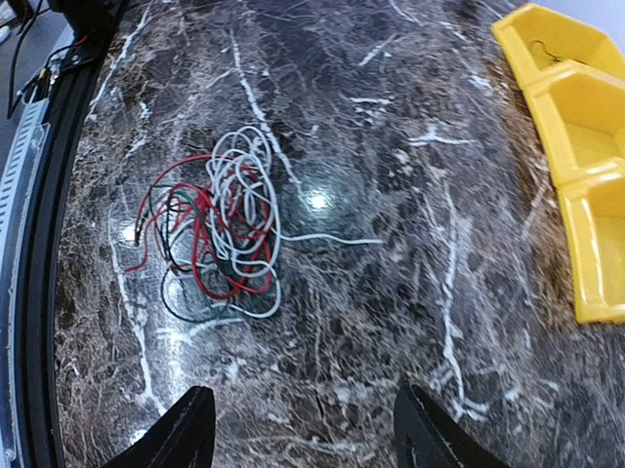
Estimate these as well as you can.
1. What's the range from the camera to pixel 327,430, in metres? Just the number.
0.208
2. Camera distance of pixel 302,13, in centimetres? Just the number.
36.9
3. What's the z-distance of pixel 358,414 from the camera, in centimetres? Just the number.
21.1
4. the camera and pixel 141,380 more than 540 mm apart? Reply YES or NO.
NO
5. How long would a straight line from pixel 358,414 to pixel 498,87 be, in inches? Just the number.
14.5
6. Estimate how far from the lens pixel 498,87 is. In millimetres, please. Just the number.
318
